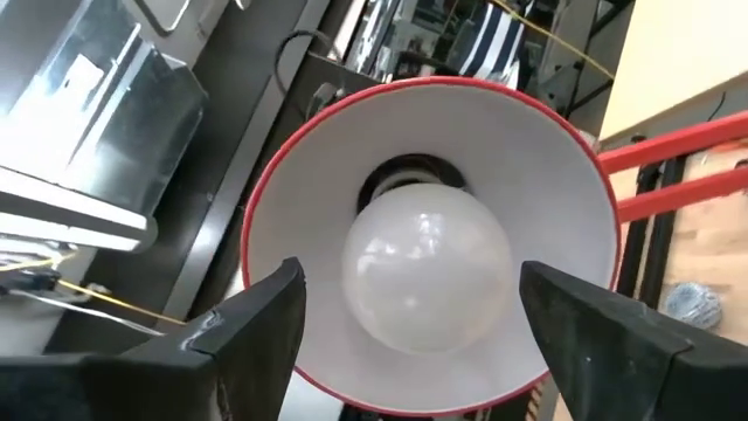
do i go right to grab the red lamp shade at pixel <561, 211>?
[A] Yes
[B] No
A
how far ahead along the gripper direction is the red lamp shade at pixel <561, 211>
0.029 m
